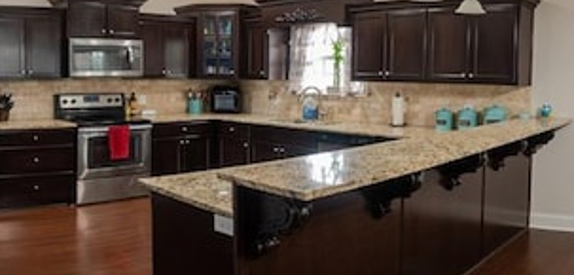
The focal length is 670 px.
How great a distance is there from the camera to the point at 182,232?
3.14 m

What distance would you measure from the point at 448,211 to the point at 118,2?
442 centimetres

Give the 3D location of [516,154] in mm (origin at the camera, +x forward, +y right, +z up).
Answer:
(5189, 1786, -131)

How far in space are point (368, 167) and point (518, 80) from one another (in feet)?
9.79

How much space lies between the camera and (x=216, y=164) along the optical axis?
25.2 ft

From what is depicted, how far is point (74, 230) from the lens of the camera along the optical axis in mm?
5678

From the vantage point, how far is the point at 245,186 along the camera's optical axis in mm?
2710

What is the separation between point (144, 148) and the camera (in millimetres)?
7031

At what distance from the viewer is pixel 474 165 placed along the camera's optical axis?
4.21 metres

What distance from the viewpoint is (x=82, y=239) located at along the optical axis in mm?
5360

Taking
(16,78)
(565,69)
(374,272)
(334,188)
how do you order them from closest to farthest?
(334,188)
(374,272)
(565,69)
(16,78)

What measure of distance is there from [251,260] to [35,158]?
430 centimetres

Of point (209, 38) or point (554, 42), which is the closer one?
point (554, 42)

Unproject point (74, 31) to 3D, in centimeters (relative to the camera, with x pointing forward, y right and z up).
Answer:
(680, -216, 108)

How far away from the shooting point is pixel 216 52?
306 inches

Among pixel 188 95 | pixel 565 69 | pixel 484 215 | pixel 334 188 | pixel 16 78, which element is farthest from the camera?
pixel 188 95

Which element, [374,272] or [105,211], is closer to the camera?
[374,272]

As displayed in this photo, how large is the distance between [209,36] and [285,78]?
107 cm

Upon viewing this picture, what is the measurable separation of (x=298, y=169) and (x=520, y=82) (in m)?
3.25

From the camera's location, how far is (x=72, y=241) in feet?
17.4

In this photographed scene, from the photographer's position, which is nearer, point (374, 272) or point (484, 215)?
point (374, 272)

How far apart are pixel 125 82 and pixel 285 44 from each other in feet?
6.06

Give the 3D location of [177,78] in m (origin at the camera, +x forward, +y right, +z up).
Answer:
(7.77, -1.27, 0.69)
